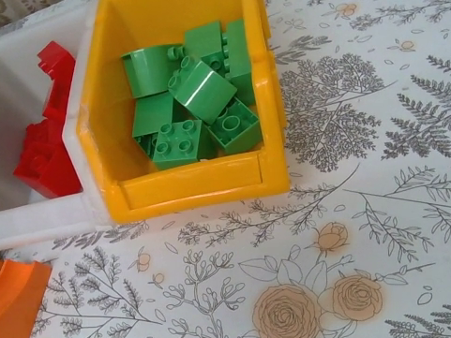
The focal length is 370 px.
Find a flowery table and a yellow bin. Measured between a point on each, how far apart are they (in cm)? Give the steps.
Flowery table: pixel (395, 179), depth ≈ 22.8 cm
Yellow bin: pixel (189, 183), depth ≈ 22.9 cm
Gap across the image ≈ 12.9 cm
Depth gap = 22.9 − 22.8 = 0.1 cm
Distance = √(gap across the image² + depth gap²) = √(12.9² + 0.1²) = 12.9 cm
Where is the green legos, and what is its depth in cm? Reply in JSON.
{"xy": [193, 107], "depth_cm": 25.8}
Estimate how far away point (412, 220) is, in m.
0.214
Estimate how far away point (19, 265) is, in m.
0.285
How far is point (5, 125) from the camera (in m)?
0.315
